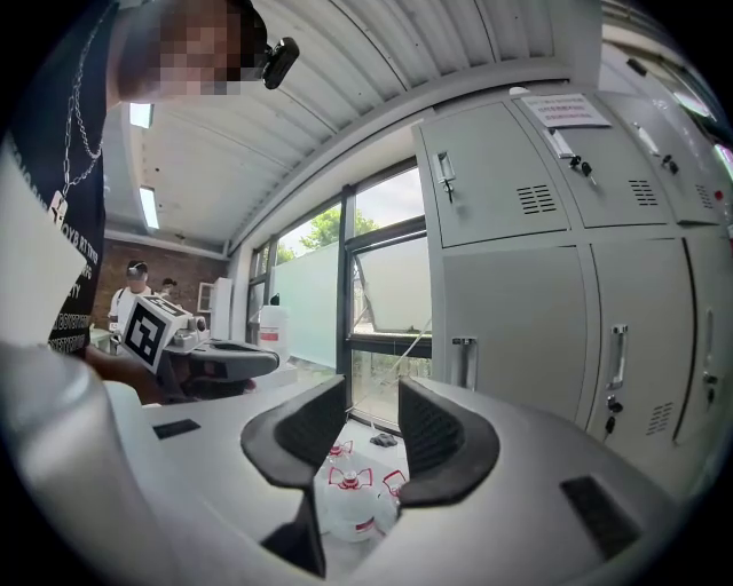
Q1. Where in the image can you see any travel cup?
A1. I don't see any travel cup in this image.

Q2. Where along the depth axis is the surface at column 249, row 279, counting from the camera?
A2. I'd estimate 302cm.

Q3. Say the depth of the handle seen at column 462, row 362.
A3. Depth: 27cm.

